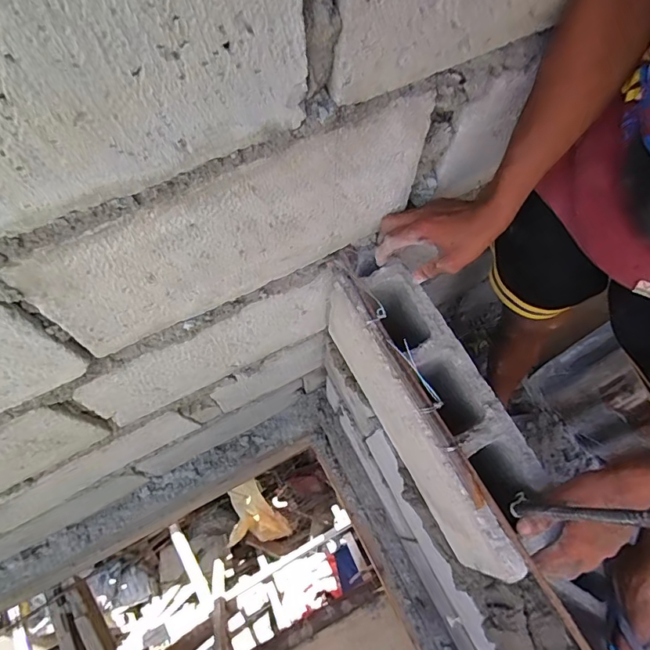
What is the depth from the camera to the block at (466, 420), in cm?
61.5
